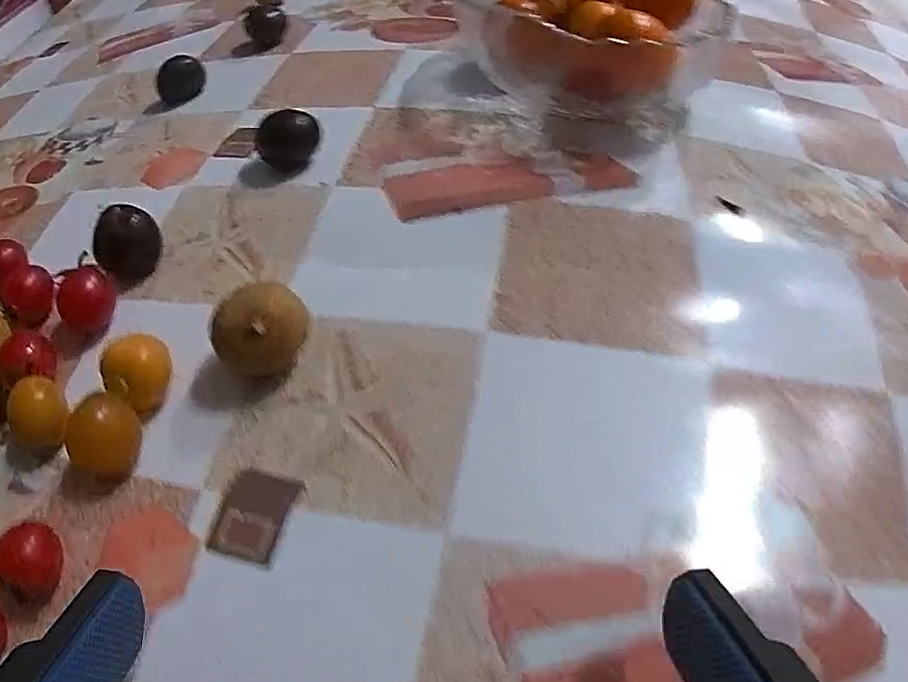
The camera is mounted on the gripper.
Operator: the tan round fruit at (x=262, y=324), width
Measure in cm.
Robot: Around 2.6 cm
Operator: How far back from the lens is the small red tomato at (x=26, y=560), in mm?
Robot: Around 133 mm
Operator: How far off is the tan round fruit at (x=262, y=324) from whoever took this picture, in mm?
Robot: Around 158 mm
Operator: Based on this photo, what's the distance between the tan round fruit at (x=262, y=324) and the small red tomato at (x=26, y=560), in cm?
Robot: Around 8.8 cm
